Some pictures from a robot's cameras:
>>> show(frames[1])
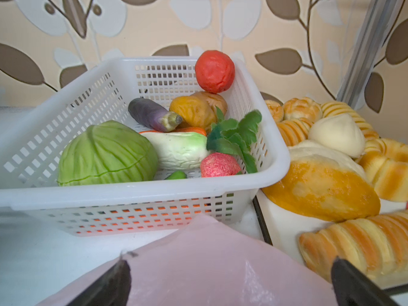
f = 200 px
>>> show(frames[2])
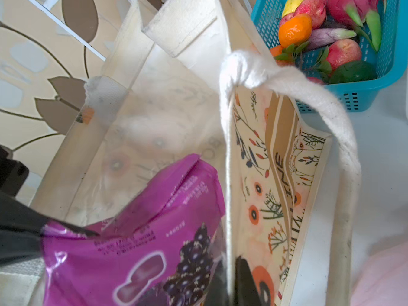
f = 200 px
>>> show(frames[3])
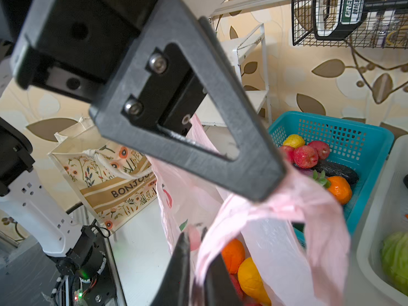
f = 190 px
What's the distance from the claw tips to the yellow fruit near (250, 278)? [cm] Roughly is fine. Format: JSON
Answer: {"estimate_cm": 32}
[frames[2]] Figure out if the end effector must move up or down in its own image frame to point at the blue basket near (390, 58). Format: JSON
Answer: {"estimate": "up"}
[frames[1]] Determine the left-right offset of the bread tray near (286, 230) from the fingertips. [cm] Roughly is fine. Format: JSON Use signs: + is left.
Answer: {"left_cm": -6}
